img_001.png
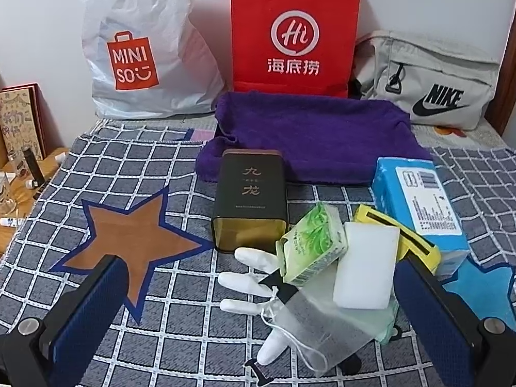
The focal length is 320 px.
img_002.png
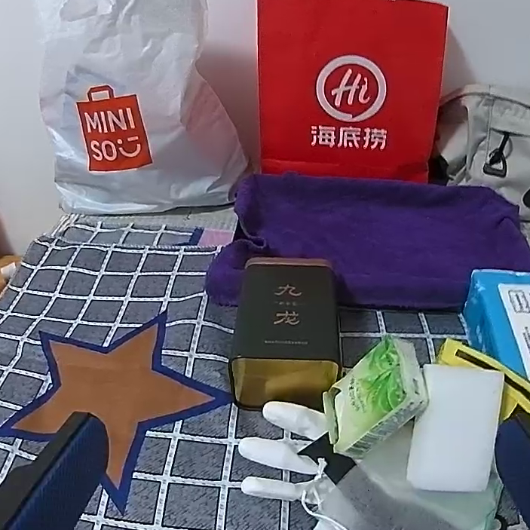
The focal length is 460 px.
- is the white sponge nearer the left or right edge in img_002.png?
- right
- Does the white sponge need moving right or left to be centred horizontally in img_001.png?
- left
